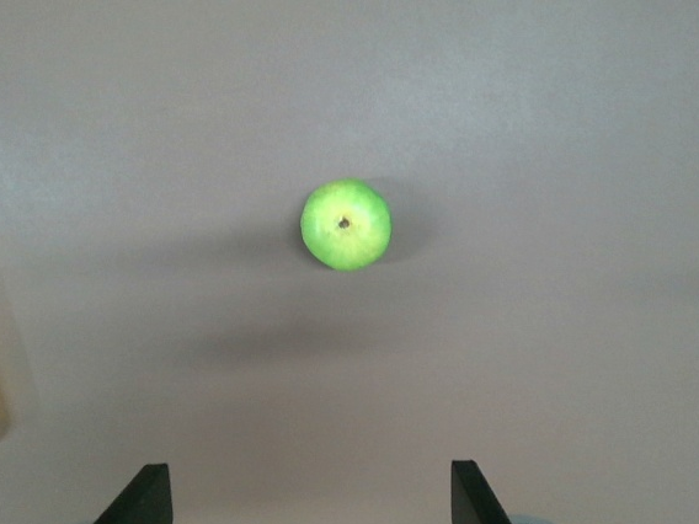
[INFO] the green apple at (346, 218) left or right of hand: Right
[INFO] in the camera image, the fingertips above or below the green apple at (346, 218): Below
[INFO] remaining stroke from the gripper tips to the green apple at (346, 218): 24.0 cm
